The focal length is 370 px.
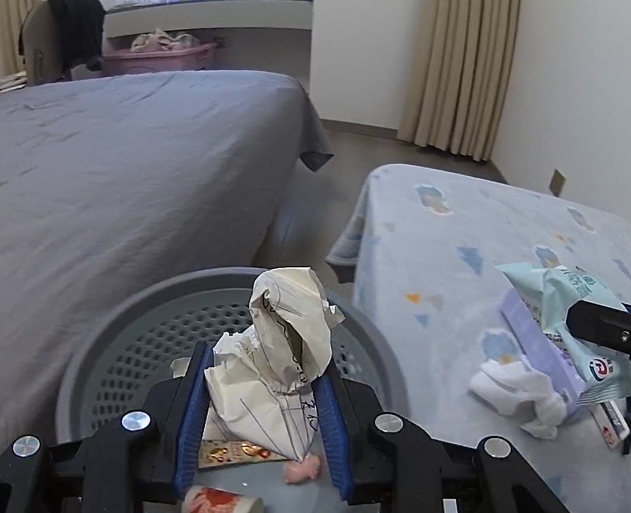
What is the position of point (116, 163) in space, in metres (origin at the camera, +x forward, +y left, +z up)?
(0.501, 0.305, 0.147)

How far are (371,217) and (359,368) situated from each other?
9.66 inches

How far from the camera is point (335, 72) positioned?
185.1 centimetres

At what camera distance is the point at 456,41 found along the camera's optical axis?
1.522 meters

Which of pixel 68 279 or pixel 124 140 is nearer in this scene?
pixel 68 279

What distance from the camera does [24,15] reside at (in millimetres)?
1477

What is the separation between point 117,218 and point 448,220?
0.443 meters

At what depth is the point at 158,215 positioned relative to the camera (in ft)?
1.395

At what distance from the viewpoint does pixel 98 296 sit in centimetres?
31.4

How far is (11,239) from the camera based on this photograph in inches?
12.98

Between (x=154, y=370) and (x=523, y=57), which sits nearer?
(x=154, y=370)

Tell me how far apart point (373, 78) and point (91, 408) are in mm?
2006

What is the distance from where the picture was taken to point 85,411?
233mm

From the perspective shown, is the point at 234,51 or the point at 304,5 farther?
the point at 234,51

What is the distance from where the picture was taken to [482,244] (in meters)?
0.468

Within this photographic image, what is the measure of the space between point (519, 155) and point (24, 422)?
1.912m

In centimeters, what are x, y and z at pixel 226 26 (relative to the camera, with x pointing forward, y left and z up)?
(189.6, 49.9, 142.0)
